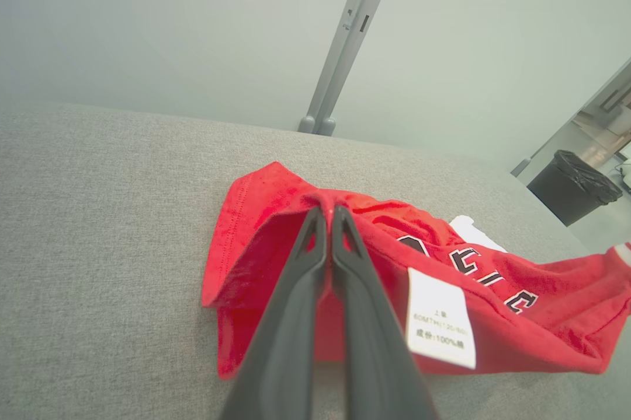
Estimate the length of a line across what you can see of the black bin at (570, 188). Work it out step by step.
Real size ~ 23.6 cm
Opposite edges: (545, 167), (594, 208)
Size in pixels = sqrt((594 - 545)**2 + (208 - 167)**2) = 64 px
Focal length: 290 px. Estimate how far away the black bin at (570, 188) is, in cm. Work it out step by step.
Depth = focal length * real size / size in pixels = 290 * 23.6 / 64 = 106.9 cm
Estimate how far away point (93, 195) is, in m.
0.249
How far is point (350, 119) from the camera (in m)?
0.807
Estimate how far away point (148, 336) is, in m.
0.192
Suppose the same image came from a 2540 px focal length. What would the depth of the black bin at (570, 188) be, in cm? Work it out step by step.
Depth = focal length * real size / size in pixels = 2540 * 23.6 / 64 = 936.6 cm
